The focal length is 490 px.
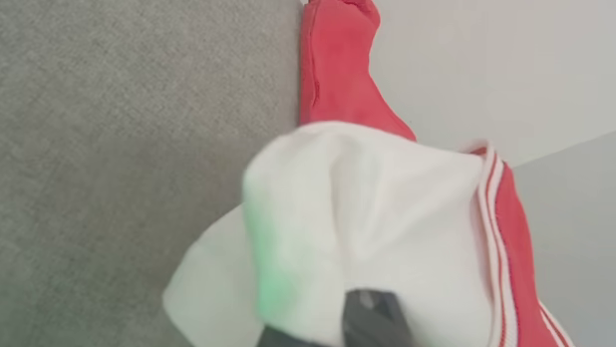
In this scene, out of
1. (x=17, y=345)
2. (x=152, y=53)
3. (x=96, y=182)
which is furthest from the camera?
(x=152, y=53)

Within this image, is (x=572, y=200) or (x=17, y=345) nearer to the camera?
(x=17, y=345)

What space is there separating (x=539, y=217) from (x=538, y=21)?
0.396m

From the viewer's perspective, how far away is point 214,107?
0.671ft

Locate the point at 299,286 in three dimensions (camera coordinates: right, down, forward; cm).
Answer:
(-0.1, 1.7, 7.4)

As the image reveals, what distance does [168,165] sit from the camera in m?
0.173

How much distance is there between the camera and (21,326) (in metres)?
0.120

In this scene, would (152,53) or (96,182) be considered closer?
(96,182)

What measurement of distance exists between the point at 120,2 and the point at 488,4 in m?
0.511

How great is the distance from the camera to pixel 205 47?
0.709 ft

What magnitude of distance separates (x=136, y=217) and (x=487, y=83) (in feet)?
1.982

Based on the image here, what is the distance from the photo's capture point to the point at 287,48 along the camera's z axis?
0.947 feet

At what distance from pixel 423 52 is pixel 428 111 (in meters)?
0.100

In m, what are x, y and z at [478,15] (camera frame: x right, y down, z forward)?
(0.211, -0.196, 0.593)

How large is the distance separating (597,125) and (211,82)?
26.58 inches

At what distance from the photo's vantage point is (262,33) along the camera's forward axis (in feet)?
0.880

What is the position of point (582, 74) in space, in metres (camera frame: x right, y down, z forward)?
(0.370, -0.135, 0.639)

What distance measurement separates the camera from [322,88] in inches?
11.13

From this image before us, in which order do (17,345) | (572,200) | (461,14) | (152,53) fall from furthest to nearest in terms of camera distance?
(572,200), (461,14), (152,53), (17,345)

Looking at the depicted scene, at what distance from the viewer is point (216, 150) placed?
19.6cm

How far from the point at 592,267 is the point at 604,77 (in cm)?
47.0

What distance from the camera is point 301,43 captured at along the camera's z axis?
1.010ft

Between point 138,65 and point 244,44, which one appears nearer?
point 138,65
